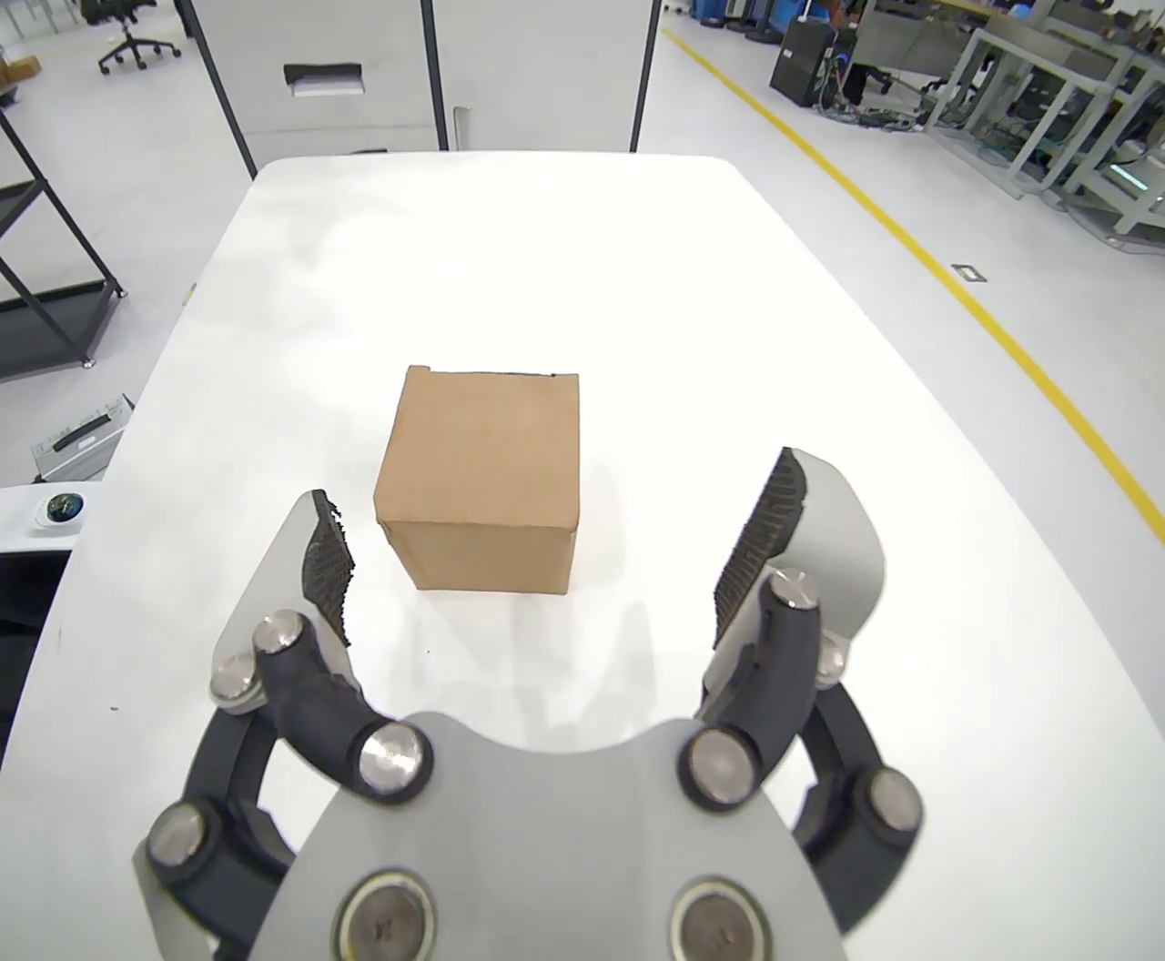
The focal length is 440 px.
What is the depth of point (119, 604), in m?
0.220
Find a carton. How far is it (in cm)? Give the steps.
Location: (483, 476)
Edges: (378, 475), (579, 486)
Size in the image = sqrt((579 - 378)^2 + (486 - 475)^2) = 201 px
Actual size ≈ 7.9 cm
Distance from the camera = focal length * actual size / size in the image = 440 * 7.9 / 201 = 17.3 cm
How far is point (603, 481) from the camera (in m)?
0.277
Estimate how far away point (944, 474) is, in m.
0.291
